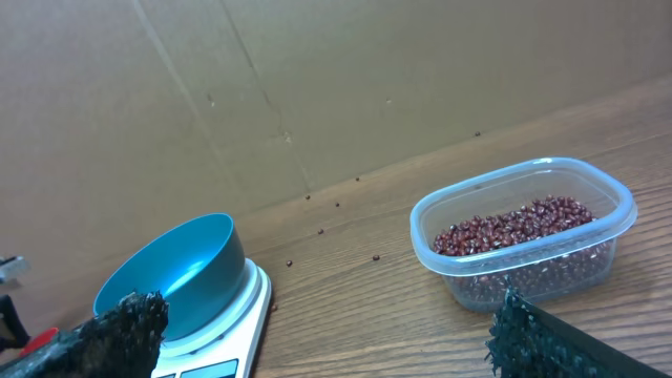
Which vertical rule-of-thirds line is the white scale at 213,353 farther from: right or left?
Right.
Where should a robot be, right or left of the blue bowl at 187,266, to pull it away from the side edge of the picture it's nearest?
Right.
